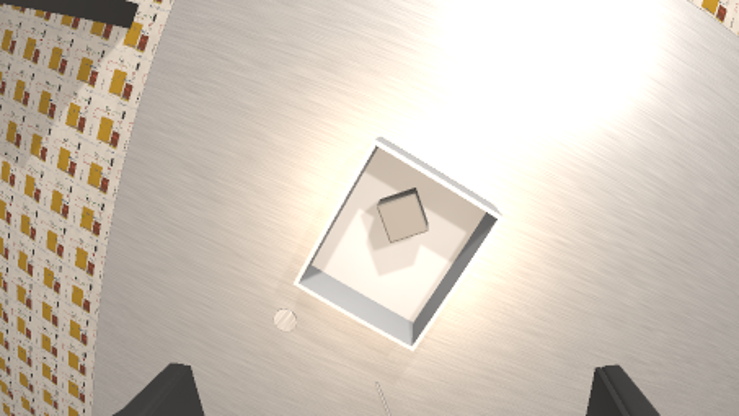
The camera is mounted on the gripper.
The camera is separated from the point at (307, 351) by 43.2 centimeters.
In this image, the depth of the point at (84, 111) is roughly 141.8 centimeters.
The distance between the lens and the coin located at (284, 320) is 42.5 centimeters.
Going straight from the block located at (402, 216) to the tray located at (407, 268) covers 6.2 centimeters.
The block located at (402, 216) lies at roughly 35.8 centimeters from the camera.
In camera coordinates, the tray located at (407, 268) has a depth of 40.0 centimeters.
